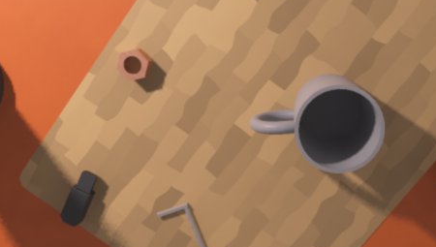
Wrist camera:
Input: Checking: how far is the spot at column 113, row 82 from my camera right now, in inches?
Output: 18.5 in
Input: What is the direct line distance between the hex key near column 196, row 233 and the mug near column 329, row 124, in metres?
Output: 0.168 m
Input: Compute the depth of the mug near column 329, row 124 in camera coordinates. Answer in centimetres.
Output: 44.2 cm
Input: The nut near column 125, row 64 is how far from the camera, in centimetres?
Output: 45.7 cm
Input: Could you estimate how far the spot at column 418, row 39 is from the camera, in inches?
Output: 16.6 in
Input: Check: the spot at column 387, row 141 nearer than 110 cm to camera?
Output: Yes
